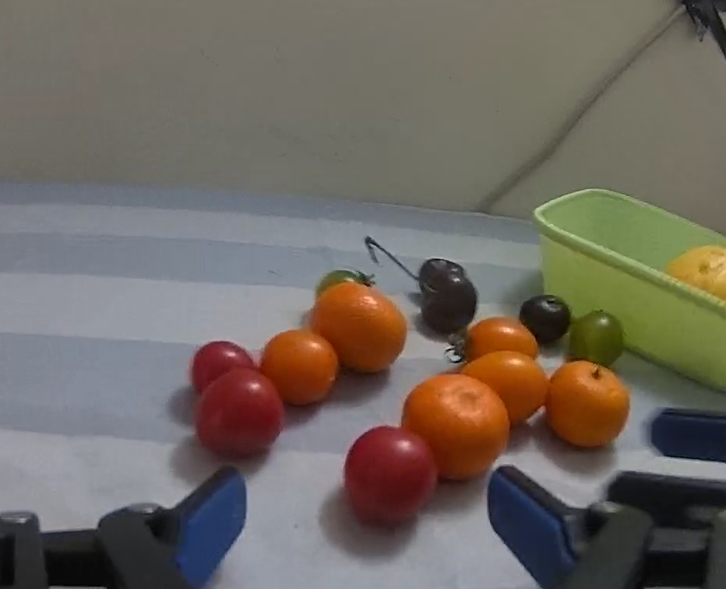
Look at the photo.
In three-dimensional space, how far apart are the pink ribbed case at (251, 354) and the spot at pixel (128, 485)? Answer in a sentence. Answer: I can't see the pink ribbed case here.
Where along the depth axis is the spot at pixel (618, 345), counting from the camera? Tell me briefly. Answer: About 27.4 centimeters from the camera.
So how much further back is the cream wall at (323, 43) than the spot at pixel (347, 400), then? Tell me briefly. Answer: About 19.2 centimeters further away.
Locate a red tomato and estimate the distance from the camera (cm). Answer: (389, 475), 16.6 centimeters
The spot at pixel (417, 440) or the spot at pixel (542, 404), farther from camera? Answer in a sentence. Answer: The spot at pixel (542, 404) is more distant.
